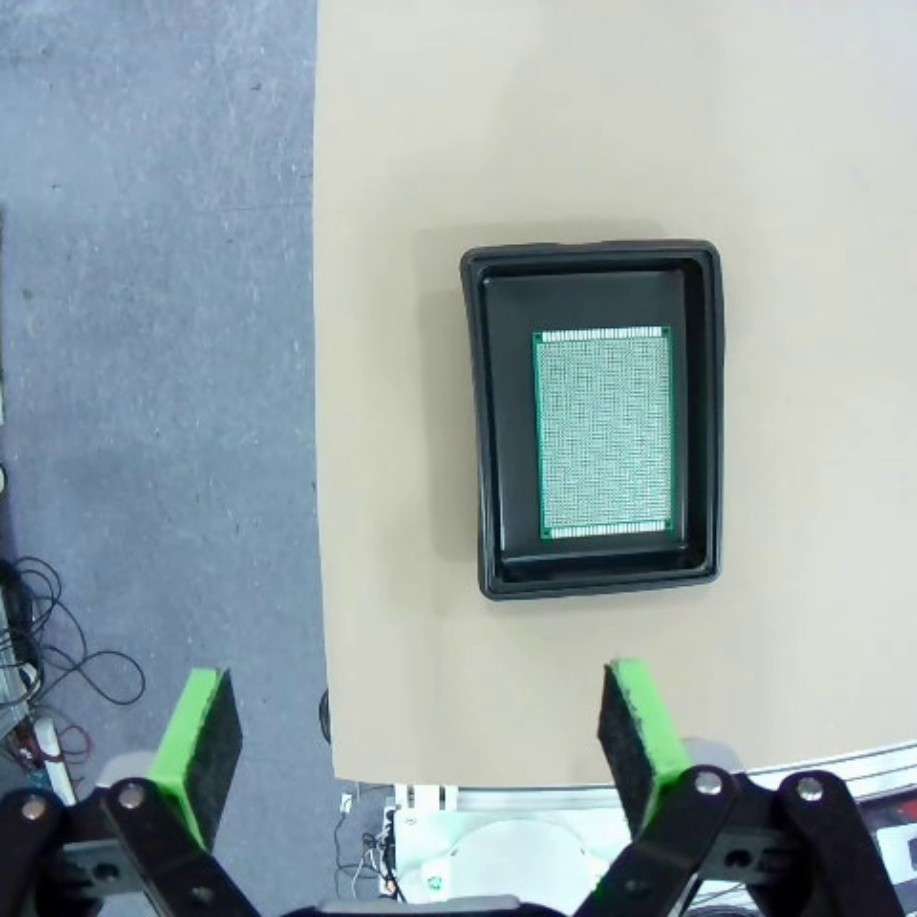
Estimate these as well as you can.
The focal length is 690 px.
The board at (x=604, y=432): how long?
11.9 centimeters

